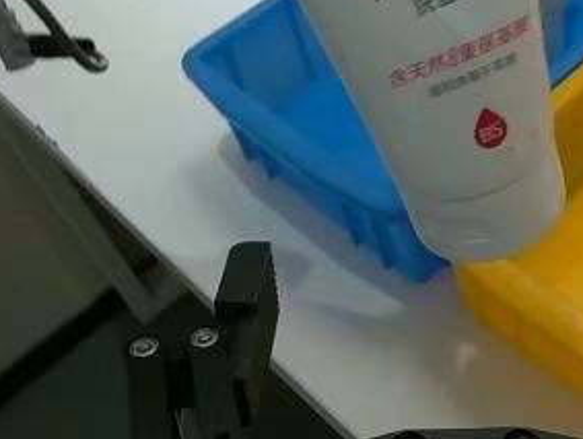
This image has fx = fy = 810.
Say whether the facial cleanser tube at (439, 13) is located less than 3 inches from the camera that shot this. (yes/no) no
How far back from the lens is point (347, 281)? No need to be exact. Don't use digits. seventeen inches
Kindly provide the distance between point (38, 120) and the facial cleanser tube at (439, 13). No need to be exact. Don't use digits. seventeen inches
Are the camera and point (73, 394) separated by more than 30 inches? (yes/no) yes
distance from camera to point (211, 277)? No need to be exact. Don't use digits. eighteen inches
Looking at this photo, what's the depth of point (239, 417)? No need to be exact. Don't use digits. six inches
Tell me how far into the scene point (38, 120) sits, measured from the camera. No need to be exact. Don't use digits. twenty-two inches
